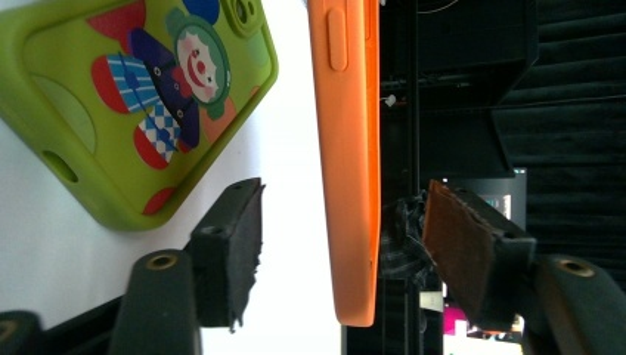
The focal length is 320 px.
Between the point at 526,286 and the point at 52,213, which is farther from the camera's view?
the point at 52,213

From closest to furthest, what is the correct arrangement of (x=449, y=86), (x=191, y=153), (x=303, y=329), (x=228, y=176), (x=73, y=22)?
(x=73, y=22), (x=191, y=153), (x=228, y=176), (x=303, y=329), (x=449, y=86)

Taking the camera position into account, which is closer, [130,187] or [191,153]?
[130,187]

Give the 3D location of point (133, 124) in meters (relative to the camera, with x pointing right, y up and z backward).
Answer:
(-0.061, 0.018, -0.108)

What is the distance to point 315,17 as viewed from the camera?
0.067 metres

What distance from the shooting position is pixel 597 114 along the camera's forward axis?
164.2 centimetres

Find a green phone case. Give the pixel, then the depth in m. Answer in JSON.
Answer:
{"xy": [140, 95], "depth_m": 0.112}

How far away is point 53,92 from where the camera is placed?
0.084m

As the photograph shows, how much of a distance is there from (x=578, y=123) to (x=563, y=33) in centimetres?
47.7

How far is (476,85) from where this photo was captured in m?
1.596

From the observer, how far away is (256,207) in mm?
91

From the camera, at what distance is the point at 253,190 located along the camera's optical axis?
91 mm

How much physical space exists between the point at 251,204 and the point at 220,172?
0.094 metres

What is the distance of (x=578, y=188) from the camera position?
1687 millimetres

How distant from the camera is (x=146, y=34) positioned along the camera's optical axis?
115 mm

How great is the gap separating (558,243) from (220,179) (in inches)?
82.64

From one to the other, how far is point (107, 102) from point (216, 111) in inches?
2.25

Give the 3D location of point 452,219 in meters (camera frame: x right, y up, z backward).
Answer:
(0.038, -0.011, -0.086)
